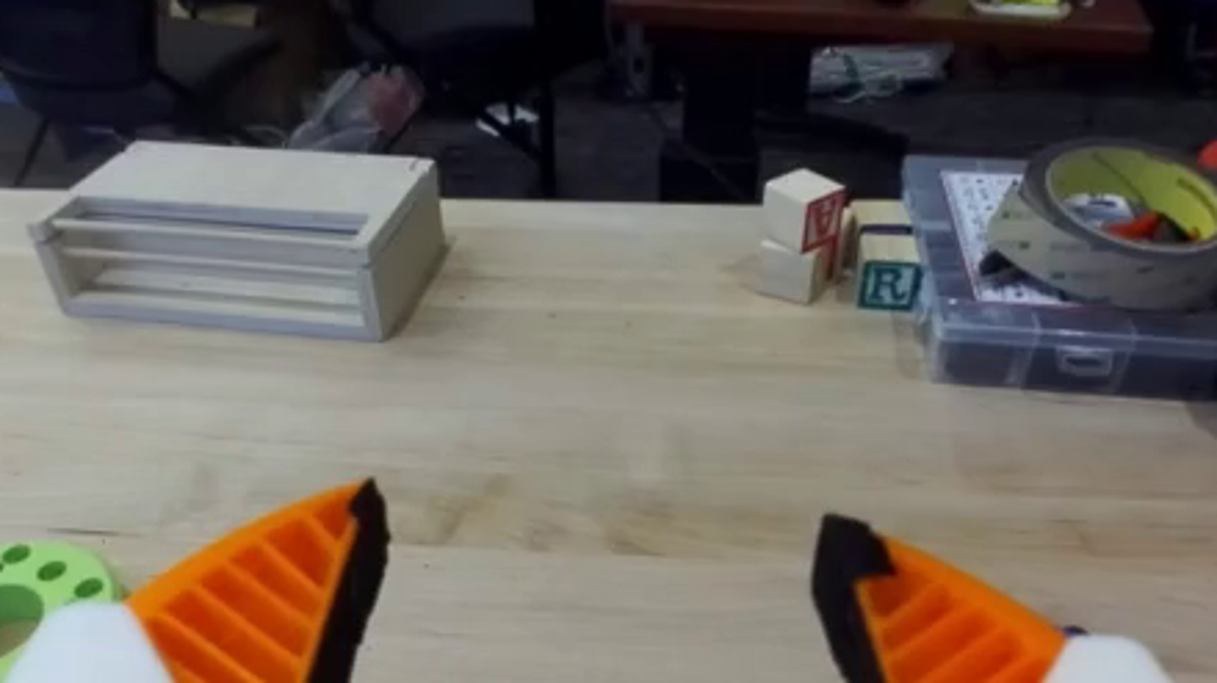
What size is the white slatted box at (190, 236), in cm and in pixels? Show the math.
Actual span: about 20.9 cm
Edges: (31, 227), (443, 252)
Span in the image = sqrt((443 - 31)^2 + (252 - 227)^2) = 413 px
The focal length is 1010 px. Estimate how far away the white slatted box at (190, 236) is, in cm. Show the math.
Distance from the camera = focal length * actual span / span in the image = 1010 * 20.9 / 413 = 51.1 cm
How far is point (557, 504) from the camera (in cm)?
42.2
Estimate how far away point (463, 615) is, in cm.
37.7
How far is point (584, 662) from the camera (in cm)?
35.9
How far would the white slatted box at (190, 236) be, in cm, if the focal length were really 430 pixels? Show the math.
Distance from the camera = focal length * actual span / span in the image = 430 * 20.9 / 413 = 21.8 cm
